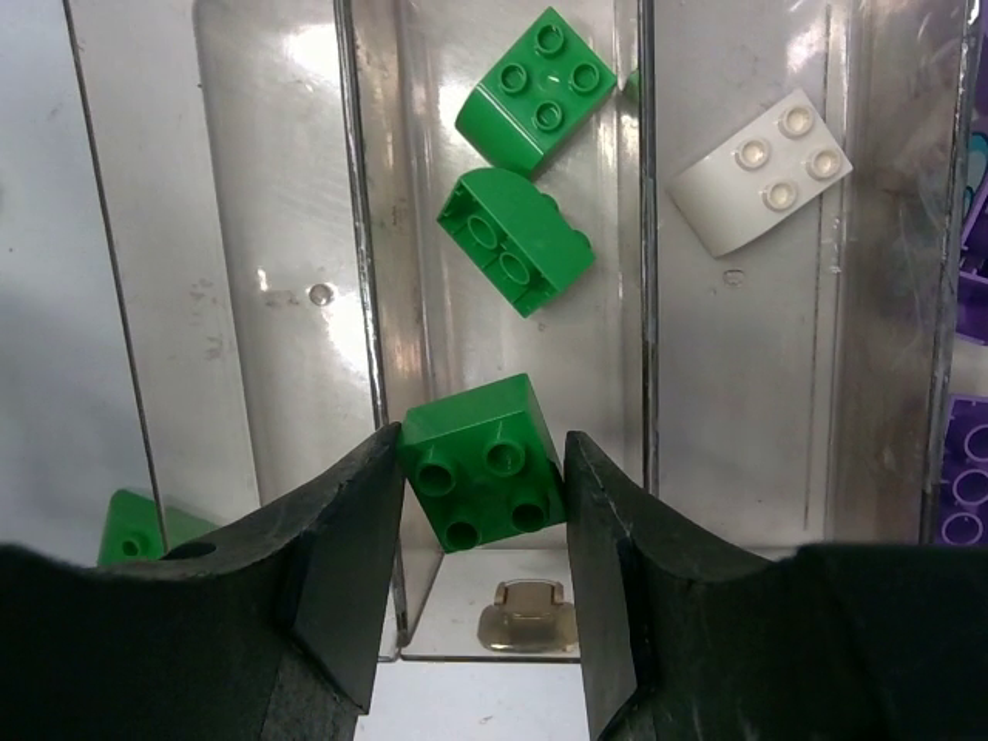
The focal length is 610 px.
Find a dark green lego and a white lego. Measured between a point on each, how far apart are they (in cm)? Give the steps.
Dark green lego: at (479, 459), depth ≈ 13.5 cm
White lego: at (783, 158), depth ≈ 19.3 cm
Difference across the image ≈ 12.9 cm
Depth difference = 19.3 − 13.5 = 5.8 cm
Distance = √(difference across the image² + depth difference²) = √(12.9² + 5.8²) = 14.1 cm
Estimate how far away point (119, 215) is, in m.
0.238
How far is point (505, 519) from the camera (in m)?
0.141
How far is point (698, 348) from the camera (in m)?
0.229
